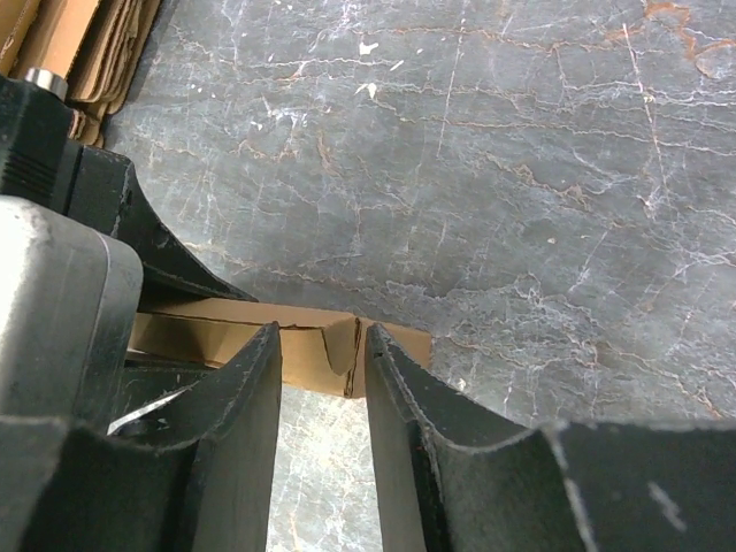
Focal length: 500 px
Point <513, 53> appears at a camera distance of 238 mm.
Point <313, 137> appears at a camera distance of 276 mm.
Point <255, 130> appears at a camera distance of 293 mm.
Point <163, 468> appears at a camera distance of 45 mm.
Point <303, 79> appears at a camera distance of 284 mm.
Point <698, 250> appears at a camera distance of 200 mm.
